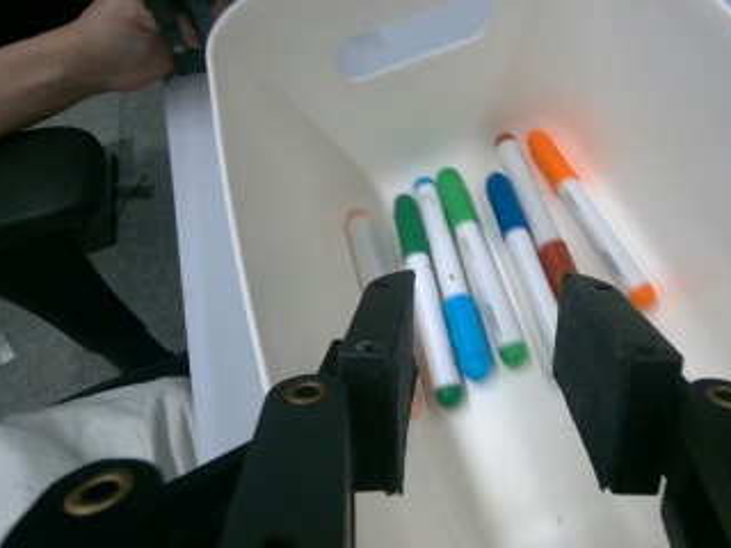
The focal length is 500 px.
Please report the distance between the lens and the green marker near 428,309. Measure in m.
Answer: 0.273 metres.
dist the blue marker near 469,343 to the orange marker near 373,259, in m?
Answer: 0.075 metres.
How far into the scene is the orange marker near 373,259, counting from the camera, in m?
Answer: 0.288 metres.
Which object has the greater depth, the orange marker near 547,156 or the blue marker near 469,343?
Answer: The orange marker.
